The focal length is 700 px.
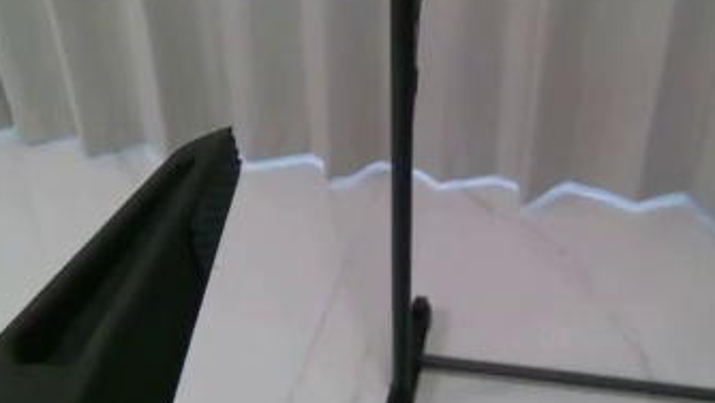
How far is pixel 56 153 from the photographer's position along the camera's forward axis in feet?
5.315

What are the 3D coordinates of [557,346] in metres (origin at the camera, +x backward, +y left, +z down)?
(-1.096, -0.322, 0.232)

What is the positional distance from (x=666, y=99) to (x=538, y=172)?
0.294 metres

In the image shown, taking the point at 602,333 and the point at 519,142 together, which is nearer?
the point at 602,333

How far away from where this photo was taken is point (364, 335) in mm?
1126

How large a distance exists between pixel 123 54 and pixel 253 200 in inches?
16.60

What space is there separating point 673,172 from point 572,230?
0.262 meters

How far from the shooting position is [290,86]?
4.937 feet

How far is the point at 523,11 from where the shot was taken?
4.204 feet

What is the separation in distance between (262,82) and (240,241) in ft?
1.196

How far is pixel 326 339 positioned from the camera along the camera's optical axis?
1117mm

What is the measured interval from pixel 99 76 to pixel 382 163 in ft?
2.052

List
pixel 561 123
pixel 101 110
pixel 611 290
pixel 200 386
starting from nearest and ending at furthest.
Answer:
pixel 200 386, pixel 611 290, pixel 561 123, pixel 101 110

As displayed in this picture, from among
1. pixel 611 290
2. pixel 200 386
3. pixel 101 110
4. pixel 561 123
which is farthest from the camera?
pixel 101 110

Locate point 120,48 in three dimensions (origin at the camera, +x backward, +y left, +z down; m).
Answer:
(-1.514, 0.488, -0.322)

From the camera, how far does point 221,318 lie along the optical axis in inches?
45.91

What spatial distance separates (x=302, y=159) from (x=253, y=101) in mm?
165

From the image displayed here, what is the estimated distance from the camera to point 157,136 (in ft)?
5.192

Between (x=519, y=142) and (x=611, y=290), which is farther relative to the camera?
(x=519, y=142)

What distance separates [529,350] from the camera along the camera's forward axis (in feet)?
3.574

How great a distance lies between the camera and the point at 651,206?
1412 mm

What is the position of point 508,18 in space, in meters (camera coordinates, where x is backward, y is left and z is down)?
(-1.308, -0.293, -0.354)

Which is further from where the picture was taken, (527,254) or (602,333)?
(527,254)
